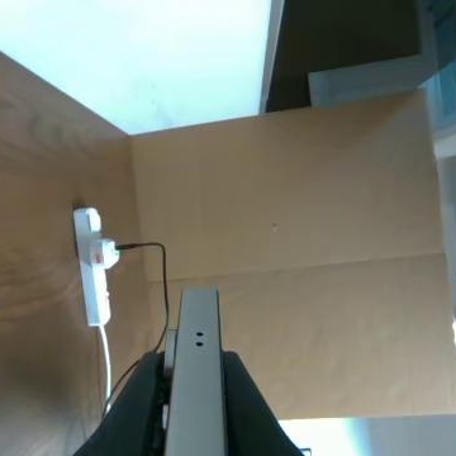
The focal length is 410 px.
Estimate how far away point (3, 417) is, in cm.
45.8
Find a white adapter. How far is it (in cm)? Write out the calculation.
Pixel: (96, 251)
Endpoints: (91, 208), (107, 320)
Size in the image = sqrt((107 - 91)**2 + (320 - 208)**2) = 113 px
Actual size ~ 20.2 cm
Distance from the camera = focal length * actual size / size in the image = 410 * 20.2 / 113 = 73.3 cm
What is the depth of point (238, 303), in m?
1.097
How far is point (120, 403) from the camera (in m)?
0.069
